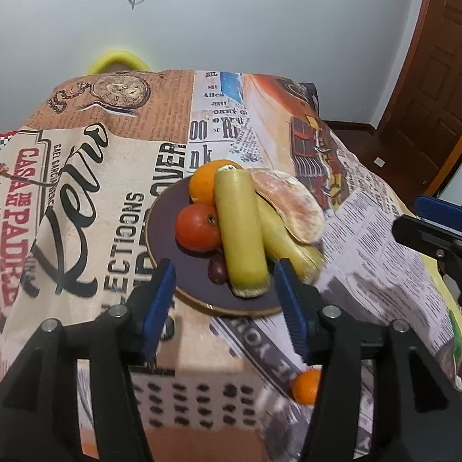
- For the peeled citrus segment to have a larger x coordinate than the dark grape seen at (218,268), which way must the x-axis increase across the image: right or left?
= right
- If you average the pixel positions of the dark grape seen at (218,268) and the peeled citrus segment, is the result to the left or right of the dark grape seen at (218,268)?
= right
